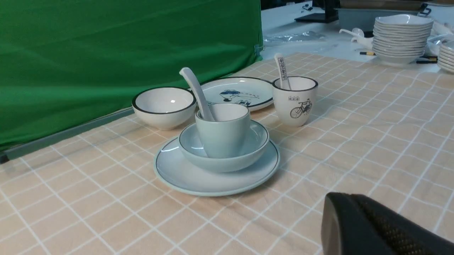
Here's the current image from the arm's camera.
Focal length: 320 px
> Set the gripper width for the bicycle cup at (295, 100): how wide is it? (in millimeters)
~69 millimeters
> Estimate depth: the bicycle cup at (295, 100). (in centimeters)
~52.9 centimeters
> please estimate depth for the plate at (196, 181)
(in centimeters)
~42.6 centimeters
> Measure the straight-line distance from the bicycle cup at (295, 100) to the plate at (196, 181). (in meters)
~0.220 meters
